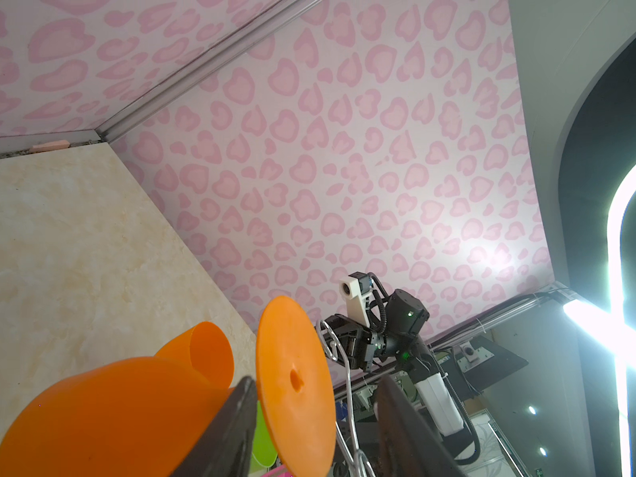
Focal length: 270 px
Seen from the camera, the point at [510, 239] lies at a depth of 856 mm.
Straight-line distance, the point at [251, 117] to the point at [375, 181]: 355 mm.
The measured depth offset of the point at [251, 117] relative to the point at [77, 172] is 172 mm.
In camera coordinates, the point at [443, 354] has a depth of 936 mm.
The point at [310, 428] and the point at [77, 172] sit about 582 mm from each other.
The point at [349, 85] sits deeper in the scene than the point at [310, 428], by 518 mm.
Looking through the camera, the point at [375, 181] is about 739 mm away.
